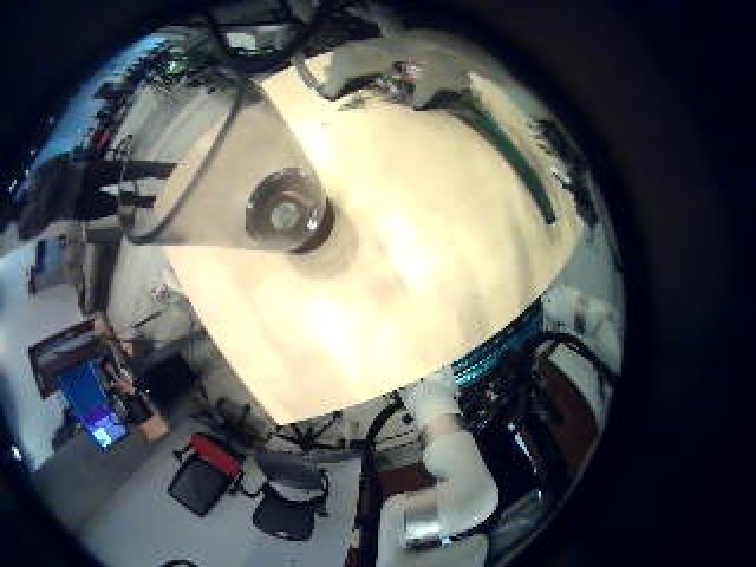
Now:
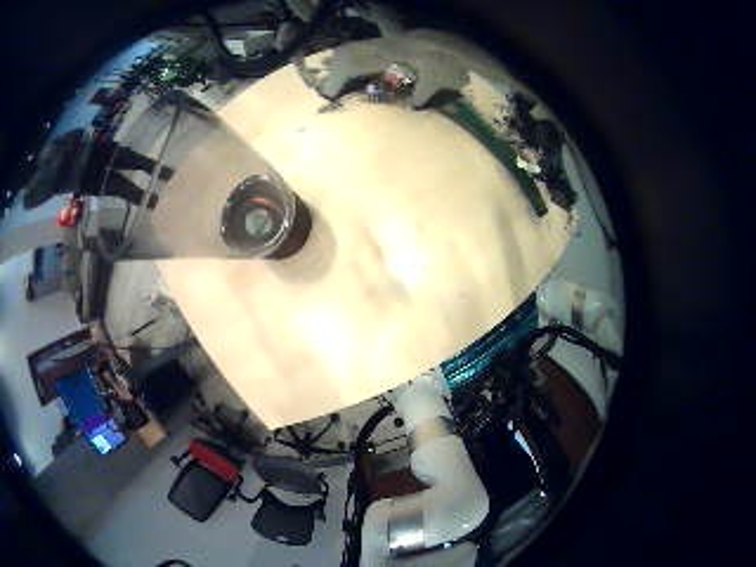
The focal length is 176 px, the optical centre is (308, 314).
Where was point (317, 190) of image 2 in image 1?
[338, 187]
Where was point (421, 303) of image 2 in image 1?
[436, 303]
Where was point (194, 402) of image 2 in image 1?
[197, 396]
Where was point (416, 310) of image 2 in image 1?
[431, 310]
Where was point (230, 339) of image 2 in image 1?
[243, 333]
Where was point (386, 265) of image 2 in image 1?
[404, 265]
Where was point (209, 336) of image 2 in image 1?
[220, 329]
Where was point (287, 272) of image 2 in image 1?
[305, 268]
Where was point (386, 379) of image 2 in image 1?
[397, 377]
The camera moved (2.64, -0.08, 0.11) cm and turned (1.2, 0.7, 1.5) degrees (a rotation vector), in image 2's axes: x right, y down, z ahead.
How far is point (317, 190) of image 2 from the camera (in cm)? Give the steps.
In image 1: (338, 187)
Lens distortion: too large to triangulate
Estimated depth ≈ 25.5 cm
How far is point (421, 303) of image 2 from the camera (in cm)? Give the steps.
In image 1: (436, 303)
Lens distortion: too large to triangulate
Estimated depth ≈ 26.3 cm
